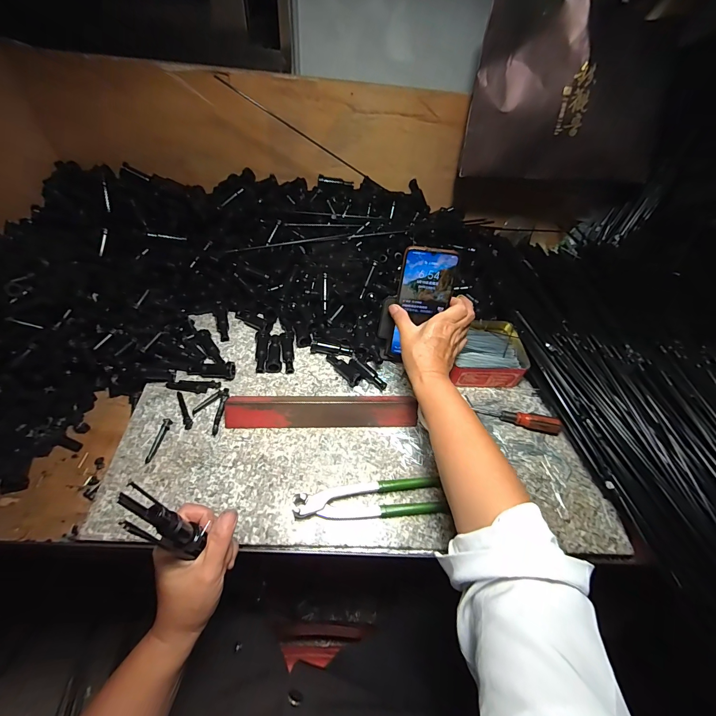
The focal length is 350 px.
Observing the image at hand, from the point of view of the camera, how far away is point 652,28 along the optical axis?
49.9 cm

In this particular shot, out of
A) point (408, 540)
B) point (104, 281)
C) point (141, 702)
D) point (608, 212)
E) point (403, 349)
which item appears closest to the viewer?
point (141, 702)

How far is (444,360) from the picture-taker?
450mm

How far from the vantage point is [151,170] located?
653 mm

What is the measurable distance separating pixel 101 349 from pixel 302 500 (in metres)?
0.354

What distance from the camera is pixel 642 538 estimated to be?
0.417 m

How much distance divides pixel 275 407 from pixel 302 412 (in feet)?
0.129

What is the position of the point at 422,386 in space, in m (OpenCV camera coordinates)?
(0.079, 0.034, 0.425)

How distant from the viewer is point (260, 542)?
389 millimetres

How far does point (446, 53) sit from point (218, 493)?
776mm

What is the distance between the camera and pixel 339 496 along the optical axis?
42.0 centimetres

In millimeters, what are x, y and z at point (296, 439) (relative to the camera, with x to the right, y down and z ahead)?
(-83, 109, 466)

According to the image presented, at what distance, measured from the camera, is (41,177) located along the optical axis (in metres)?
0.625

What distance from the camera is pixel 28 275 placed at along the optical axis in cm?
47.9

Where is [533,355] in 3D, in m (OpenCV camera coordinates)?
(0.258, -0.004, 0.512)

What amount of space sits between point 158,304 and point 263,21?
51.8 cm

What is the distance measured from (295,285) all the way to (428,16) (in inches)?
19.21

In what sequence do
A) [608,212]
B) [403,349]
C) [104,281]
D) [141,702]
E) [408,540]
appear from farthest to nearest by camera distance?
[608,212], [104,281], [403,349], [408,540], [141,702]

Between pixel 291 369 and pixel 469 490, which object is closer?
pixel 469 490

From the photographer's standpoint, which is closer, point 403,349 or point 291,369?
point 403,349

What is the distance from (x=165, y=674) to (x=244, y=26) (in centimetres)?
90.7

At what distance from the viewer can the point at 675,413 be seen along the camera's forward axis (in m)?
0.406

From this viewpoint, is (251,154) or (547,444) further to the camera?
(251,154)
